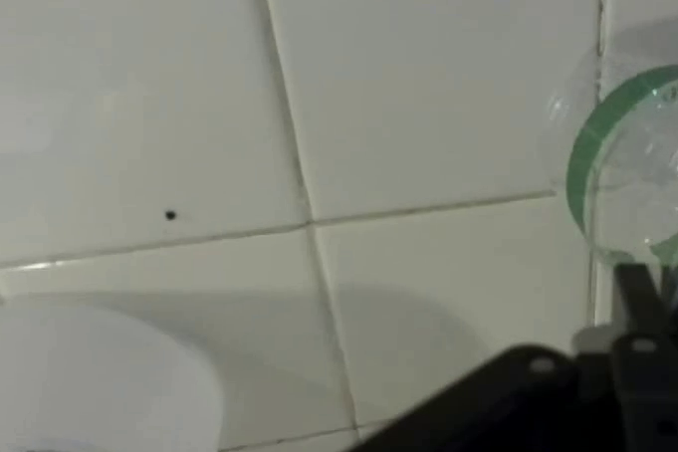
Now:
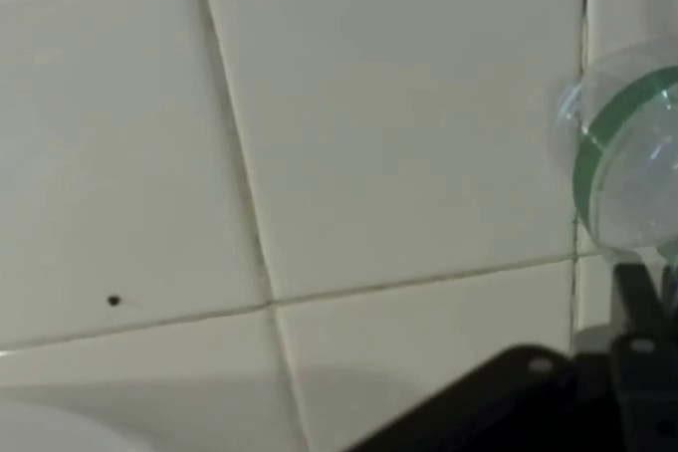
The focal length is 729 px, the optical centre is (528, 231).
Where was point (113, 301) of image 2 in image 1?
[170, 215]
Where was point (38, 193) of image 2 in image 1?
[104, 114]
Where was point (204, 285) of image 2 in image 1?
[250, 204]
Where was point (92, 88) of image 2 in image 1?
[150, 16]
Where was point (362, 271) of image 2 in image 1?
[394, 196]
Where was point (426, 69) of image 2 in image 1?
[452, 2]
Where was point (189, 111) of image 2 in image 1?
[236, 39]
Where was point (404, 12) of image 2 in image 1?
out of view
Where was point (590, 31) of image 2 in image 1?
out of view
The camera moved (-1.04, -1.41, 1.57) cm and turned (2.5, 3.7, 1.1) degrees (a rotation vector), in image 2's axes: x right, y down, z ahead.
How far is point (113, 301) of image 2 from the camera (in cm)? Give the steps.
Match in image 1: (170, 215)
Lens distortion: small
Without the rotation = (170, 215) rotated by (-2.5, -3.7, -1.1) degrees = (110, 254)
Shift in y = 254 - 301 = -47 px
Pixels from centre = 254 - 231 = 23 px
Depth = (focal length * move down - pixels from centre * move ahead) / shift = (729 * (-1.41) - 23 * 1.57) / (-47) = (-1027.89 - 36.11) / (-47) = -1064 / (-47) = 22.6 cm
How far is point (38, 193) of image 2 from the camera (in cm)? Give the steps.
Match in image 1: (104, 114)
Lens distortion: small
Without the rotation = (104, 114) rotated by (-2.5, -3.7, -1.1) degrees = (39, 151)
Shift in y = 151 - 193 = -42 px
Pixels from centre = 151 - 231 = -80 px
Depth = (focal length * move down - pixels from centre * move ahead) / shift = (729 * (-1.41) - (-80) * 1.57) / (-42) = (-1027.89 - (-125.6)) / (-42) = -902.29 / (-42) = 21.5 cm
